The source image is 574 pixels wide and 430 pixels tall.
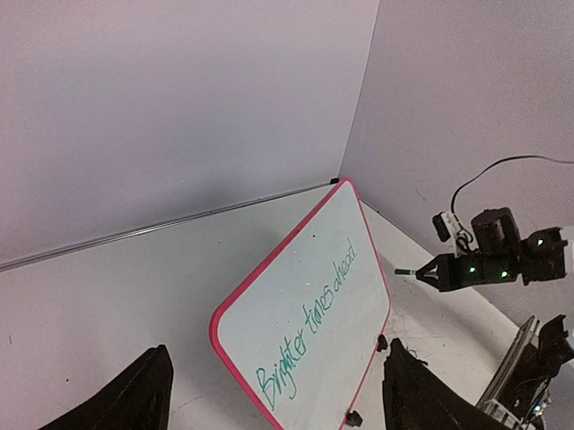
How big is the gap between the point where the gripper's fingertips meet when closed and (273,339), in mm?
200

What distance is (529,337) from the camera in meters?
0.499

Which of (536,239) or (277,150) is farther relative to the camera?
(277,150)

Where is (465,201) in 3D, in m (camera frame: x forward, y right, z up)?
(0.672, 0.467, 0.021)

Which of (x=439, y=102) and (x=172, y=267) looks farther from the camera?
(x=439, y=102)

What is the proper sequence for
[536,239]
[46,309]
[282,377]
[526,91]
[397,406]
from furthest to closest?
[526,91] > [46,309] > [536,239] > [282,377] > [397,406]

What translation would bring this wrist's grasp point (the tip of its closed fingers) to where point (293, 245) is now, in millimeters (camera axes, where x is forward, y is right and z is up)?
(234, 15, 12)

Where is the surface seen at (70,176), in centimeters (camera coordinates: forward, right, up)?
(53.2, -43.5, 7.0)

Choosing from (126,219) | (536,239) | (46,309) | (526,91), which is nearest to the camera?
(536,239)

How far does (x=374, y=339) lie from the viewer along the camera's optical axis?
46.4 centimetres

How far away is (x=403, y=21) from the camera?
670 mm

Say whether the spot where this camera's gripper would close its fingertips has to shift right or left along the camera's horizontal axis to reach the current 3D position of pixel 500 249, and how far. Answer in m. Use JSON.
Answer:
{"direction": "right", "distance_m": 0.344}

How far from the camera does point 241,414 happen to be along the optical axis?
1.220 ft

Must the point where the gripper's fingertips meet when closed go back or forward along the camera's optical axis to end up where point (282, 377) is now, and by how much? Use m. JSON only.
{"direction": "forward", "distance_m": 0.186}

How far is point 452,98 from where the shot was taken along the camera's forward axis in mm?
633

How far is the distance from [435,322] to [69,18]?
91.5cm

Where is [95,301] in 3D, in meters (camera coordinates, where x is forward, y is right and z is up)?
(0.482, -0.343, -0.172)

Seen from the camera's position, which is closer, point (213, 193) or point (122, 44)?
point (122, 44)

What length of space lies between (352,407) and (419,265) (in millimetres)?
417

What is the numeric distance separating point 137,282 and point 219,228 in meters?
0.238

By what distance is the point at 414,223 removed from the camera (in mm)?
817

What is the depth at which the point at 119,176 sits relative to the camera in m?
0.604

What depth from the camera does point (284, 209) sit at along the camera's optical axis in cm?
82.2

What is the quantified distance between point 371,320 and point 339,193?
21.7cm

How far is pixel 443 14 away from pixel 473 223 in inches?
21.24

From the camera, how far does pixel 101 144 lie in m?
0.543
